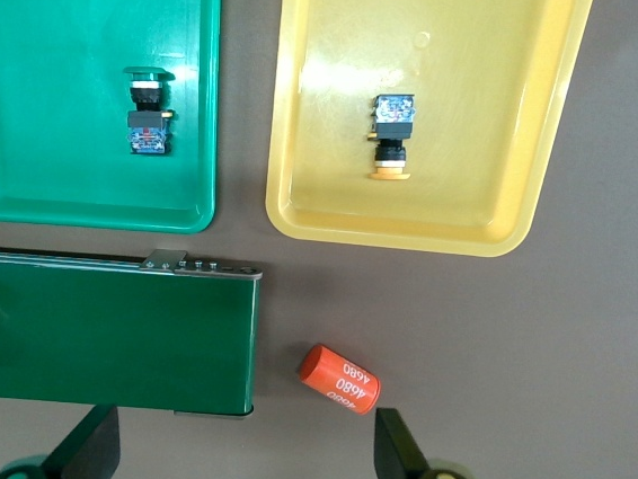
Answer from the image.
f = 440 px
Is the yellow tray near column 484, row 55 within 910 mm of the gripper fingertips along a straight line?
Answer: yes
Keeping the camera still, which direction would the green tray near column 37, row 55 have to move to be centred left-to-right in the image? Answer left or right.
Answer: right
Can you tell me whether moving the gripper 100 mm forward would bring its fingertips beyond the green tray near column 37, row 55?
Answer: no
